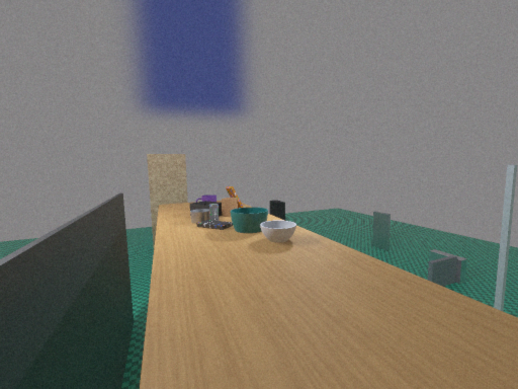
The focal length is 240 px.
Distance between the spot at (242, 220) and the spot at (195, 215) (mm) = 332
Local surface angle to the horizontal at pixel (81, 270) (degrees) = 90
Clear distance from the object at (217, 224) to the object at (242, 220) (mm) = 33
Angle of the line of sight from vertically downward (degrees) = 84
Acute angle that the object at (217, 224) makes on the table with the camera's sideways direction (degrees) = 27
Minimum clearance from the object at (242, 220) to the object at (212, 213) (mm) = 141
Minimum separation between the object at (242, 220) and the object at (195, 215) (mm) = 190
